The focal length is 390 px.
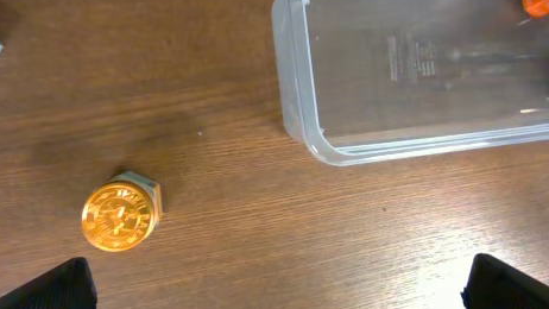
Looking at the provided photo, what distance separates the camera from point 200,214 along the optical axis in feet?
0.92

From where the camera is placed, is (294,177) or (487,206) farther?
(487,206)

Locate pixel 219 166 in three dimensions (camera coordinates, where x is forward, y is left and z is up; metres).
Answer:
(0.280, 0.040, -0.009)

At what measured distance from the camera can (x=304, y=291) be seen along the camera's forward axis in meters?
0.29

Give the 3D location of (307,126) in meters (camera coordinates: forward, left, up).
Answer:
(0.191, -0.016, 0.014)

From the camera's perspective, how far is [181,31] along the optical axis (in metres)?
0.27

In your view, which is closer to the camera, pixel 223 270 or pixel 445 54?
pixel 223 270

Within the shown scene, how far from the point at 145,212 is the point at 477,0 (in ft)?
0.99

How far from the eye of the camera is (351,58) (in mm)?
294

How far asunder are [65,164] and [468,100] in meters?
0.31

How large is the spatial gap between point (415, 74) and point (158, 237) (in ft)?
0.76

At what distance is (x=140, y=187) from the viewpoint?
0.23 m

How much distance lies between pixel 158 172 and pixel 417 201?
201 millimetres

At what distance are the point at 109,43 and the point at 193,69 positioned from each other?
5.8 centimetres

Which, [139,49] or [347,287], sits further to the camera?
[347,287]

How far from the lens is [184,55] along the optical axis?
27.3 centimetres

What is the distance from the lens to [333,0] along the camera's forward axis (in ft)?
0.95

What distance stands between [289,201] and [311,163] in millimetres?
33

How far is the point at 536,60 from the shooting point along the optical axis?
0.32m

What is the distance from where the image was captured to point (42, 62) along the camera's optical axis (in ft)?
0.84

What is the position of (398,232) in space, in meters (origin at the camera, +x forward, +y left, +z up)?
(0.307, -0.099, -0.062)
